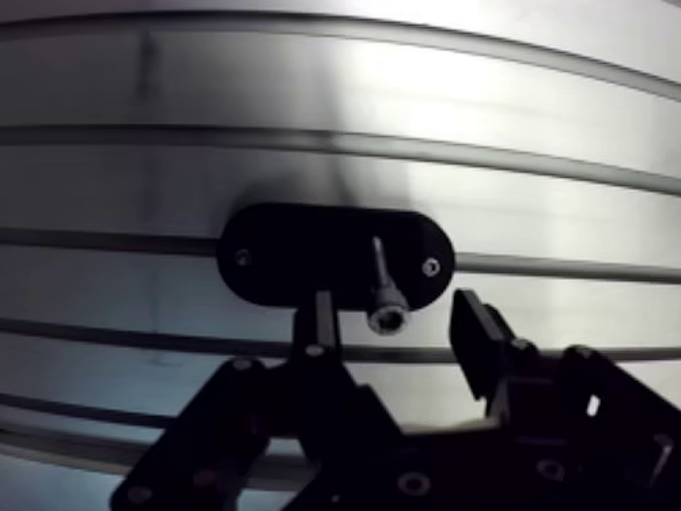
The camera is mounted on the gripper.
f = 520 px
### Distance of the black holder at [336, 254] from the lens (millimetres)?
221 millimetres

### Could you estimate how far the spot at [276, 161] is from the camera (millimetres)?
218 millimetres

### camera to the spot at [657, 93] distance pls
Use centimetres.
22.6 centimetres

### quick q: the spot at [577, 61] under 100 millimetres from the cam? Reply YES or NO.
NO

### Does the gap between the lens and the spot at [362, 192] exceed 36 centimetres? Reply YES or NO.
NO

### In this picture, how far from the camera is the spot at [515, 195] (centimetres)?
23.2 centimetres

